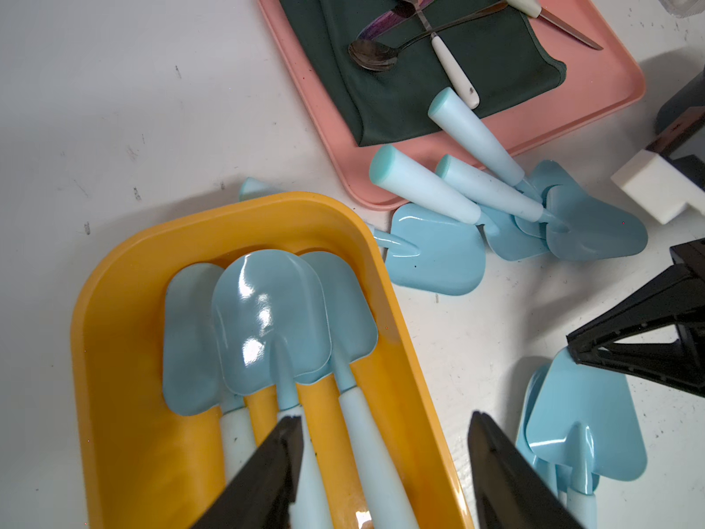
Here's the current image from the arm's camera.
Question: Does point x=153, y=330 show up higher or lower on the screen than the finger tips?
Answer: higher

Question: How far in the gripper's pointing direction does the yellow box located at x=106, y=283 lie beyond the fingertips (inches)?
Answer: 2.9

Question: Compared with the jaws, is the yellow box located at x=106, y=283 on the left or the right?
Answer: left

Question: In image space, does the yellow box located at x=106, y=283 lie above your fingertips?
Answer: yes

